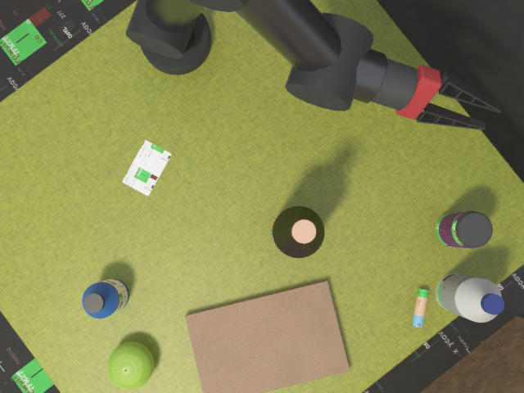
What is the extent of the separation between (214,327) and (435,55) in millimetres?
869

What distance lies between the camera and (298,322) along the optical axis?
1.02 meters

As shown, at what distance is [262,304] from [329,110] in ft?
1.19

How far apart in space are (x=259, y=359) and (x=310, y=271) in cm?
17.5

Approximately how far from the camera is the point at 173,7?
2.562ft

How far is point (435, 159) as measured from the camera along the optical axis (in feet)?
3.46

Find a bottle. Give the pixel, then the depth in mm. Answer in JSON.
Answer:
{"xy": [105, 298], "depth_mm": 937}

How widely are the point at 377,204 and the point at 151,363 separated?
475 millimetres

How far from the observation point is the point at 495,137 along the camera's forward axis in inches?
57.28

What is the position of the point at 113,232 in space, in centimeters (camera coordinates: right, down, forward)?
(-26.3, 6.5, 104.8)

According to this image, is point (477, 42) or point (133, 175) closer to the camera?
point (133, 175)

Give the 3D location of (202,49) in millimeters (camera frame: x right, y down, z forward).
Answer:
(-104, -257, 1034)

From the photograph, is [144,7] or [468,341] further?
[468,341]

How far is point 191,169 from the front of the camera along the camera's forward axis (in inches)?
41.56

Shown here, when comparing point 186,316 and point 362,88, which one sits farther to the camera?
point 186,316

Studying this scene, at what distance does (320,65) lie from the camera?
2.554ft

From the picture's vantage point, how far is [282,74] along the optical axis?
106.7 cm

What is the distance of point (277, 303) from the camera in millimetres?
1020
